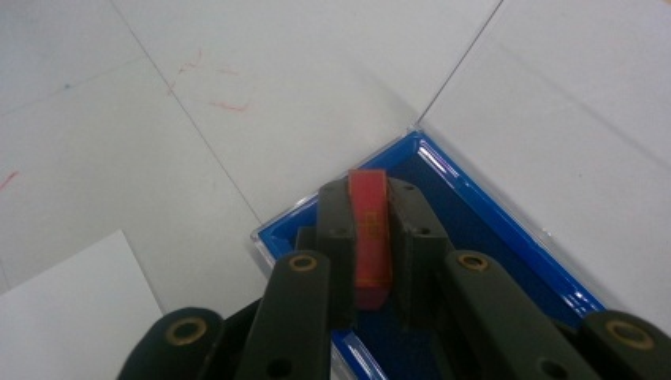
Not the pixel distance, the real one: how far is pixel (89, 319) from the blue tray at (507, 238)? 159 mm
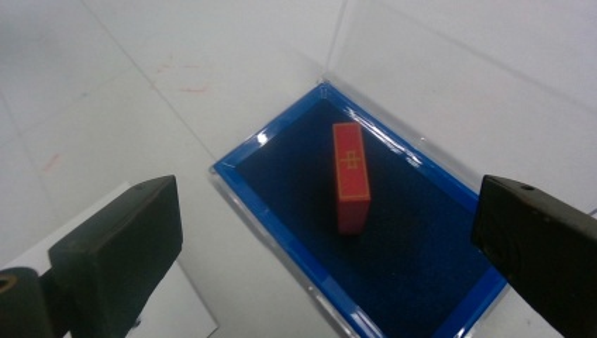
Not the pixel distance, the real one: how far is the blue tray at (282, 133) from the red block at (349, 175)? 71 mm
